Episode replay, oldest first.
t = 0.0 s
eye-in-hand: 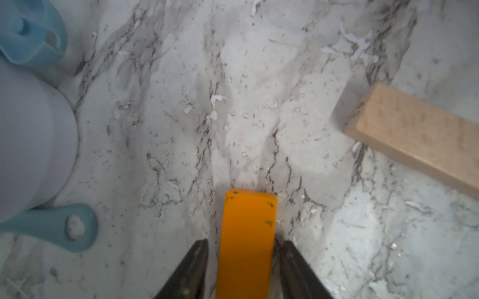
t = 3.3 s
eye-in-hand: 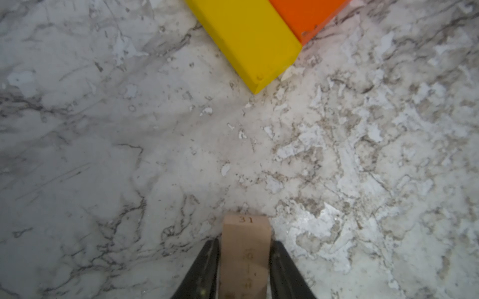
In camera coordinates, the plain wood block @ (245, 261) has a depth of 3 in.
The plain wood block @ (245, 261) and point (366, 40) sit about 5 in from each other.
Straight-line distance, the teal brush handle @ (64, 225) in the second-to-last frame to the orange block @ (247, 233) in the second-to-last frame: 5 in.
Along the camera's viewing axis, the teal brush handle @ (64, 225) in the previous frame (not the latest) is 5 in out.
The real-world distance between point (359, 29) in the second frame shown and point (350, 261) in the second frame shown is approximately 5 in.
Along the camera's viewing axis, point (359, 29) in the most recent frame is 4 in out.
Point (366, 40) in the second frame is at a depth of 4 in.
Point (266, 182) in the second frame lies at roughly 4 in from the camera.
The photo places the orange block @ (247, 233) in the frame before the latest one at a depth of 3 in.
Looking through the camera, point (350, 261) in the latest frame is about 4 in away.
